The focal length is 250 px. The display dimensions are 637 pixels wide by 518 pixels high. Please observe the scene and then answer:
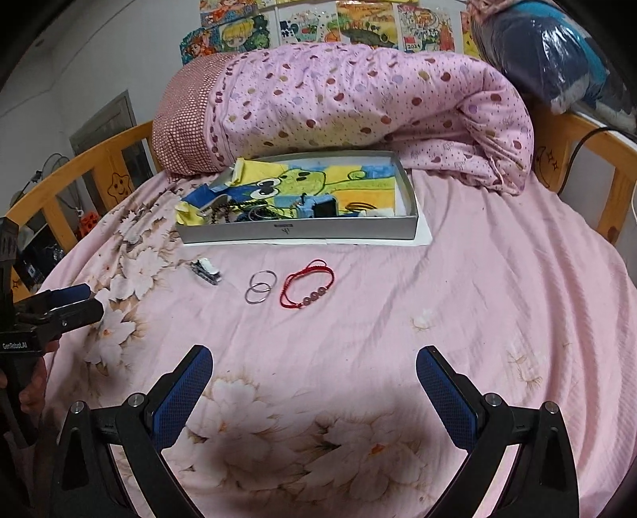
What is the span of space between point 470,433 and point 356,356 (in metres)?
0.130

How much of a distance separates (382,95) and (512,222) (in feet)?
0.948

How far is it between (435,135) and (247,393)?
0.530m

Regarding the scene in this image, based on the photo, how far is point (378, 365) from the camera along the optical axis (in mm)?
174

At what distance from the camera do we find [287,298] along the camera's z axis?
23.8 cm

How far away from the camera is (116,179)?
0.481 m

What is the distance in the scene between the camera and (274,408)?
16.0cm

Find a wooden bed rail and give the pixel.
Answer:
(620,197)

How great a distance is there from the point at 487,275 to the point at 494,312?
0.164ft

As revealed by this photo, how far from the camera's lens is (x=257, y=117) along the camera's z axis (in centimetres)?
39.4

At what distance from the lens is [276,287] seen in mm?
252

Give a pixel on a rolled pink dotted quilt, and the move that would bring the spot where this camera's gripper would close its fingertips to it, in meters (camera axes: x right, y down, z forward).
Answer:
[358, 104], offset (0.075, -0.331, 0.206)

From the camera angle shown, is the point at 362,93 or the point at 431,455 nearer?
the point at 431,455

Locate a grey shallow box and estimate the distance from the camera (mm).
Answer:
[303, 233], 301 mm

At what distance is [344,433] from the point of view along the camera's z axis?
13.9 cm

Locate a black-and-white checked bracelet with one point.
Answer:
[206,271]

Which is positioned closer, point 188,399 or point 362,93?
point 188,399

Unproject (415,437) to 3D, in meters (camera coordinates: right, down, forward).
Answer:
(0.067, 0.106, 0.127)

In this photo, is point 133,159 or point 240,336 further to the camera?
point 133,159

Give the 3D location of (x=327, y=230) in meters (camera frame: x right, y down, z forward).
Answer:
(0.016, -0.056, 0.291)

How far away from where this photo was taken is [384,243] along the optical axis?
280mm
